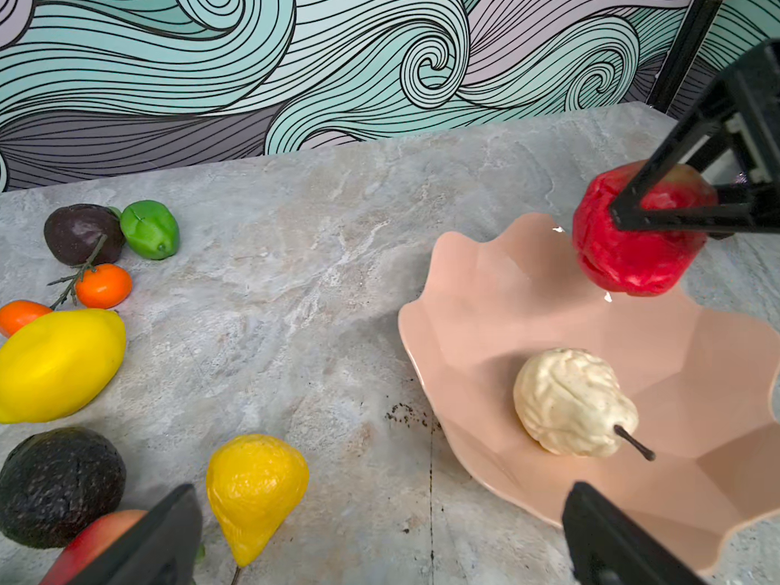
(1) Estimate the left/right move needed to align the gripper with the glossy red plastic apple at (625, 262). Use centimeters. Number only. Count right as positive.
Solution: 14.0
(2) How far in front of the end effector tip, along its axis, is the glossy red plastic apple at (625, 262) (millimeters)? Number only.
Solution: 132
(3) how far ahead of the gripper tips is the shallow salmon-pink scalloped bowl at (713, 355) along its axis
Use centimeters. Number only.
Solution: 15.2
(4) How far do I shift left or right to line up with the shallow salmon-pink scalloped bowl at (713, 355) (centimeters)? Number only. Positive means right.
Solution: 23.8
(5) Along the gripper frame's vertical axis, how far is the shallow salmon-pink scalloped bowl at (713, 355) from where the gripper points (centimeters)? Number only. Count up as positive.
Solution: -7.5
